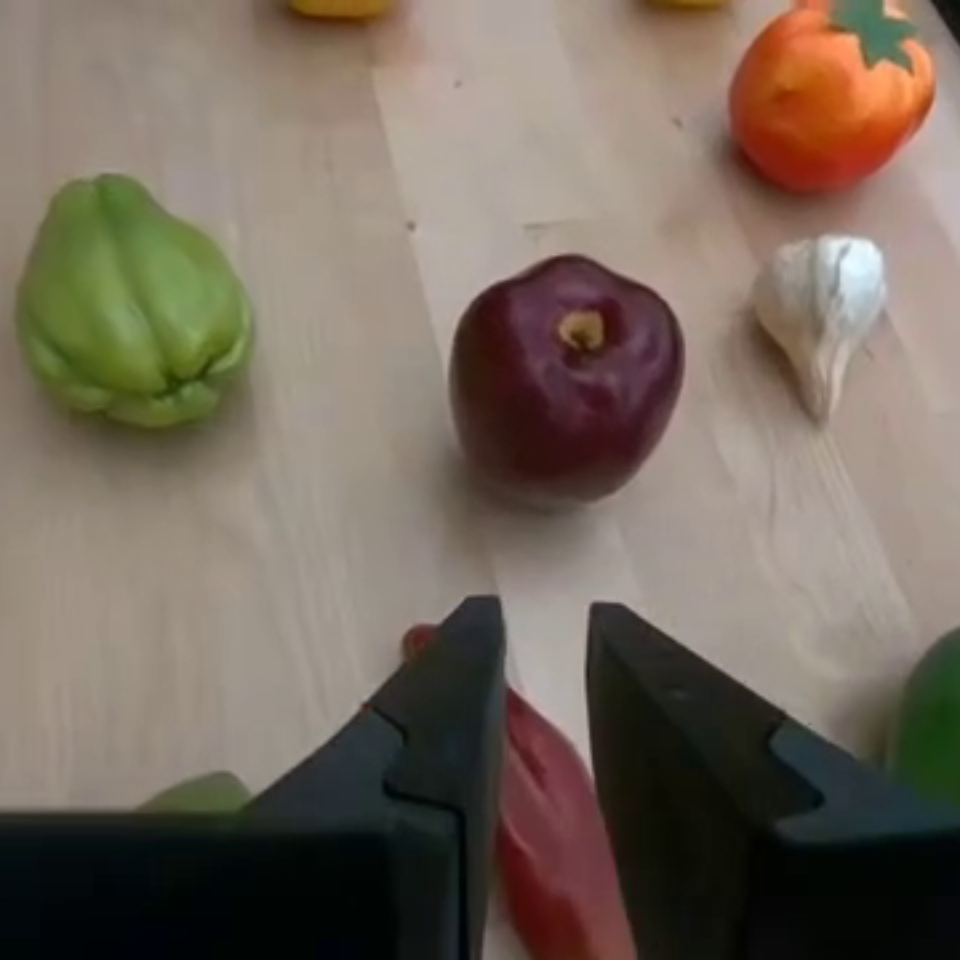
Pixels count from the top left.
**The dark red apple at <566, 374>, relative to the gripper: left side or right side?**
To grasp the dark red apple at <566, 374>, the jaws have to slide right.

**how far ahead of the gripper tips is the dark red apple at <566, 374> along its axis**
The fingertips would draw level with the dark red apple at <566, 374> after a forward move of 13.8 cm.

